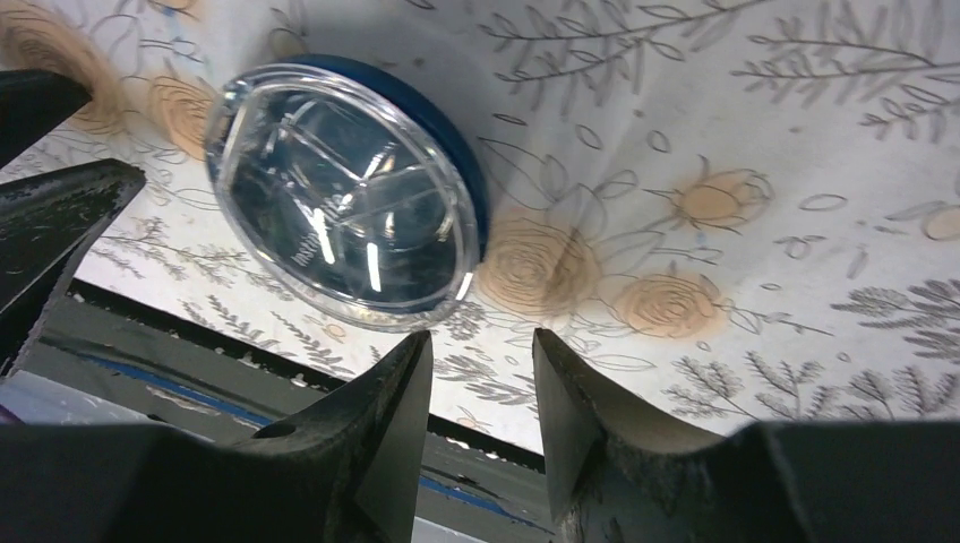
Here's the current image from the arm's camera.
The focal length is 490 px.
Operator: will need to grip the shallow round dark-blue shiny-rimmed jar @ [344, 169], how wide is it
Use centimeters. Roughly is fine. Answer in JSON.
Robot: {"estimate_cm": 7}
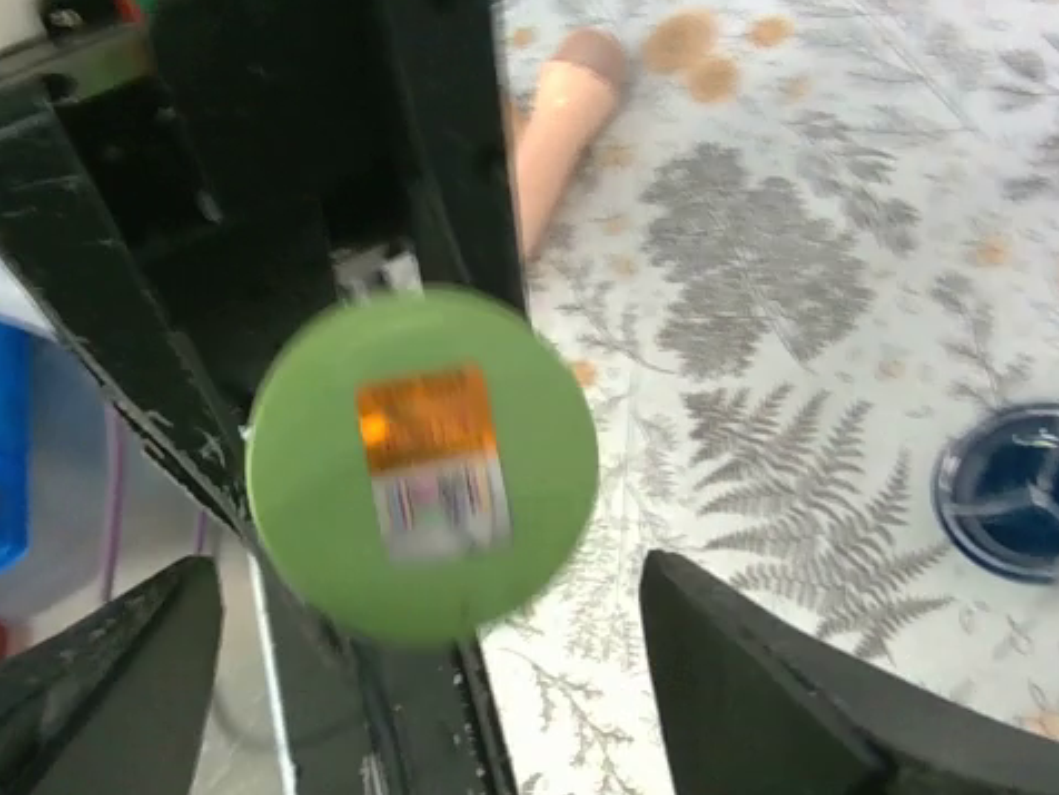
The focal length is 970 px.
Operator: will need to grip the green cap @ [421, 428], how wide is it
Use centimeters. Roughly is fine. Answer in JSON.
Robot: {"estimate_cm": 5}
